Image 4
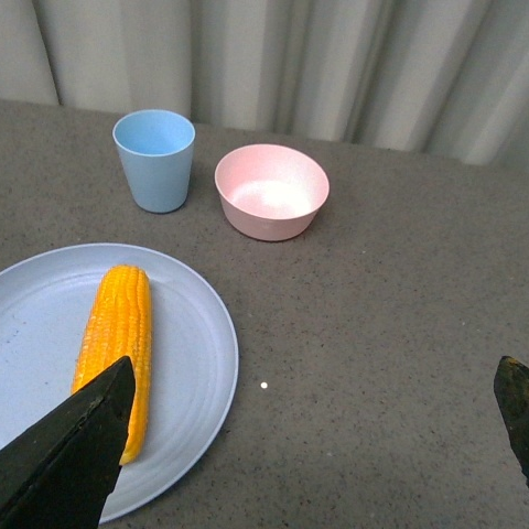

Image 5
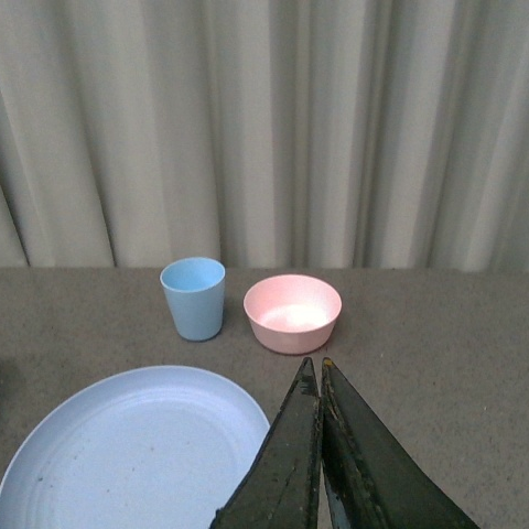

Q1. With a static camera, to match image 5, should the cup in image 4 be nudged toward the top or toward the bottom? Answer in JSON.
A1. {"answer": "toward the bottom"}

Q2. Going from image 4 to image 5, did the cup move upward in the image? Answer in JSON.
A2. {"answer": "no"}

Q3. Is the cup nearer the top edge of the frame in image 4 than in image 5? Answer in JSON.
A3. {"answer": "yes"}

